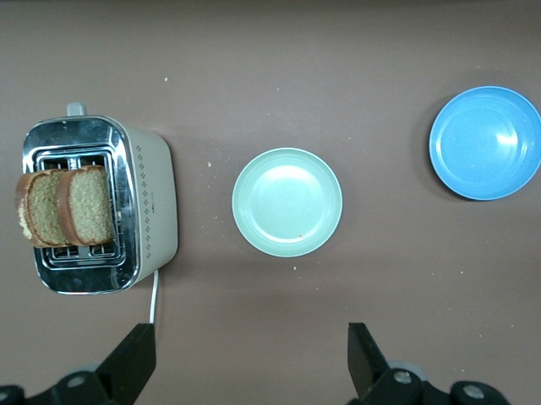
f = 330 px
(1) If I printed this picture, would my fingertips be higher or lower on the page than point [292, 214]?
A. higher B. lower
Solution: B
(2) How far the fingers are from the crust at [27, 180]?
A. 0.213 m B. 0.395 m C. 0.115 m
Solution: B
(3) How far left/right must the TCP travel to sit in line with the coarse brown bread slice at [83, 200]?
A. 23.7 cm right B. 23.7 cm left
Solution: B
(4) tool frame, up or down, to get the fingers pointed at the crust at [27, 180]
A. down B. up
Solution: B
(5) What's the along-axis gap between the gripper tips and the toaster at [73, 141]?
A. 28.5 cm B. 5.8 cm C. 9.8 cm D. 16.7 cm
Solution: A
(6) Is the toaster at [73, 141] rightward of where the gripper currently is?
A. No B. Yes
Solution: A
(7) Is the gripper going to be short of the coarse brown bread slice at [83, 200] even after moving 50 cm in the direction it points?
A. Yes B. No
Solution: B
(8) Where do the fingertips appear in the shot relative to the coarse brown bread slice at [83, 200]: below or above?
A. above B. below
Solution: B
